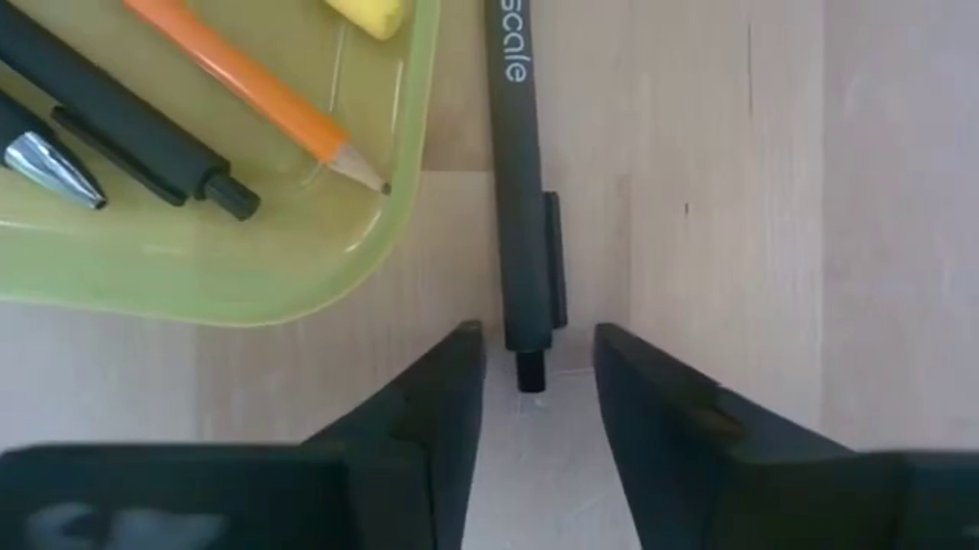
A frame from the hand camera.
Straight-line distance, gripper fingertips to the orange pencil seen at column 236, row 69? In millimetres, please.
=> The gap between the jaw tips and the orange pencil seen at column 236, row 69 is about 82 millimetres.
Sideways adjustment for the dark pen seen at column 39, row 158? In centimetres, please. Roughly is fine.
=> For the fingers to line up with the dark pen seen at column 39, row 158, the hand should shift 9 centimetres to the left.
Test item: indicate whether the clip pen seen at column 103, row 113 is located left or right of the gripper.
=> To reach the clip pen seen at column 103, row 113, the hand has to go left.
